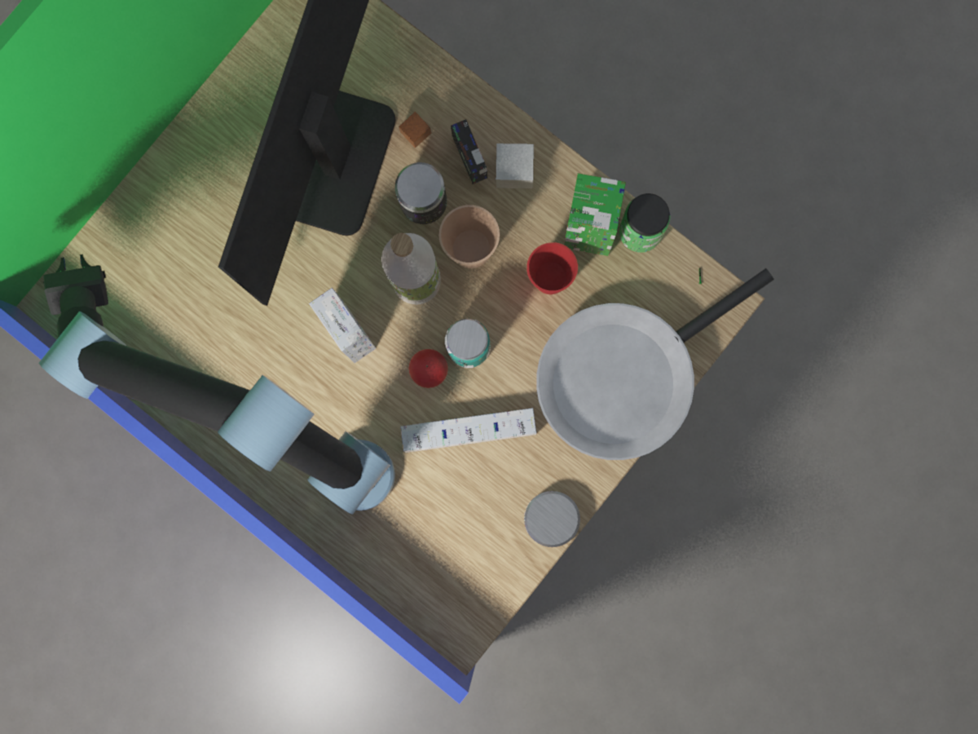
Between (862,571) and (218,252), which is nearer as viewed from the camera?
(218,252)

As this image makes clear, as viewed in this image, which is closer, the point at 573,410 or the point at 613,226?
the point at 613,226

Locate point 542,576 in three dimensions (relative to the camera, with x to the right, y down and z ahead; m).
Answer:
(0.082, 0.320, 2.171)

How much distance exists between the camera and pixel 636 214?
209.3 centimetres

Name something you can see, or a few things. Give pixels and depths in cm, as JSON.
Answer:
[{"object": "cup", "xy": [552, 267], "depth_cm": 221.7}, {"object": "block", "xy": [415, 130], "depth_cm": 221.2}]

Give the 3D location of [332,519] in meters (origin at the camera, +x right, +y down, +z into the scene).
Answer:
(-0.241, 0.236, 2.186)

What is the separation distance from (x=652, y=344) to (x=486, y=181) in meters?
0.366

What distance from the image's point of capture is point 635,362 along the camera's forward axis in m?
2.199

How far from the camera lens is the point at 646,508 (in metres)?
2.848

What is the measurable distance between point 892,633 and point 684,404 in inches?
37.41

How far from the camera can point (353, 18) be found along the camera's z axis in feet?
6.874

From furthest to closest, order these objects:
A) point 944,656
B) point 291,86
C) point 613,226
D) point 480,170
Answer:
point 944,656 > point 480,170 > point 613,226 > point 291,86

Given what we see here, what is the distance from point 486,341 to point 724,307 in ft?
1.208

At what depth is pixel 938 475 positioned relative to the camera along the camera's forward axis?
2.844 m

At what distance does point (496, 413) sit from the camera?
7.071ft

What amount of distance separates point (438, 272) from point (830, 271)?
3.488ft

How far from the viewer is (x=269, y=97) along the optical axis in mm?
2258

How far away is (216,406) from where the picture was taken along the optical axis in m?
1.758
